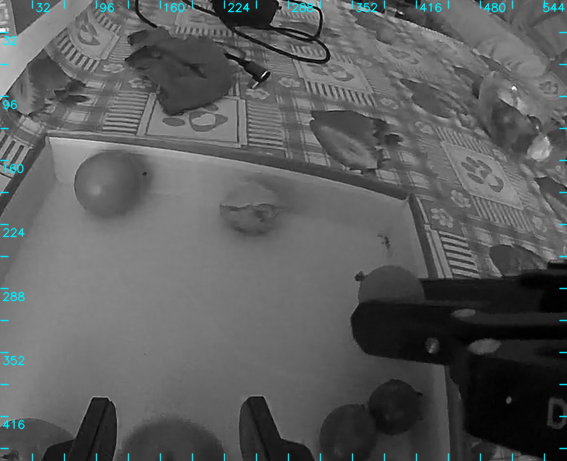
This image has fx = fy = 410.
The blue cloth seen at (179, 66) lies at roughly 12.8 inches from the camera.
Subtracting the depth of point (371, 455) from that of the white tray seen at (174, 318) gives 0.9 inches.
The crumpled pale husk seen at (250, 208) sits 8.1 inches from the camera.
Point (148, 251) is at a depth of 7.7 inches.
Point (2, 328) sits 5.8 inches from the camera.
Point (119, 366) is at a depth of 6.0 inches.
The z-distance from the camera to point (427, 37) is 24.2 inches.
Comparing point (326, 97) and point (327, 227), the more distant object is point (326, 97).
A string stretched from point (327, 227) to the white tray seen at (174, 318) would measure 4.1 inches.
